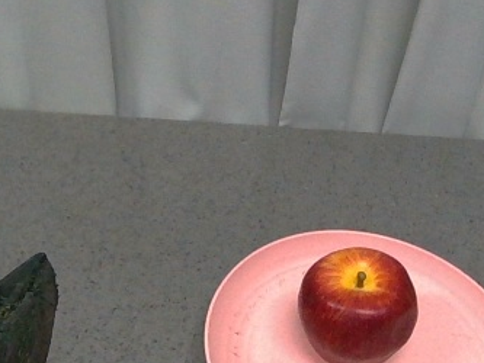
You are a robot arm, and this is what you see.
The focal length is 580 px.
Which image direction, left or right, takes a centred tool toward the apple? right
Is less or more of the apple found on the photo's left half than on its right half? less
